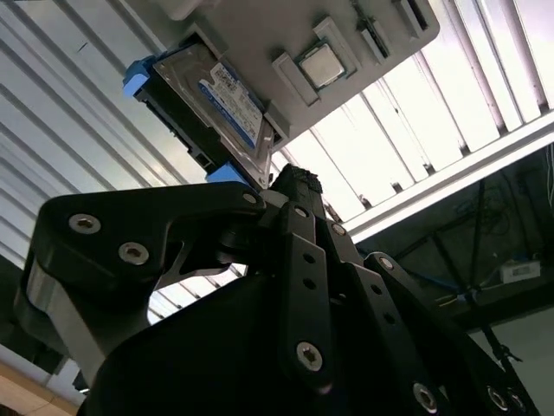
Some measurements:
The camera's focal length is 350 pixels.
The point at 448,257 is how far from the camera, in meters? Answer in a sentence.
The distance between the lens and the point at 448,257 is 1.304 m.
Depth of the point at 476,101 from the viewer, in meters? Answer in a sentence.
The photo places the point at 476,101 at a depth of 0.341 m.
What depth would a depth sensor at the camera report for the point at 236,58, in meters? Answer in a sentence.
Looking through the camera, the point at 236,58 is about 0.321 m away.
